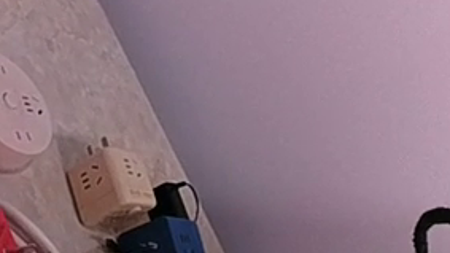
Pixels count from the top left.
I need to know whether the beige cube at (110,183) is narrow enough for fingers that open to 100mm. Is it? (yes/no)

Yes

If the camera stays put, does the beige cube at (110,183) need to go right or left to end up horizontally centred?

Right

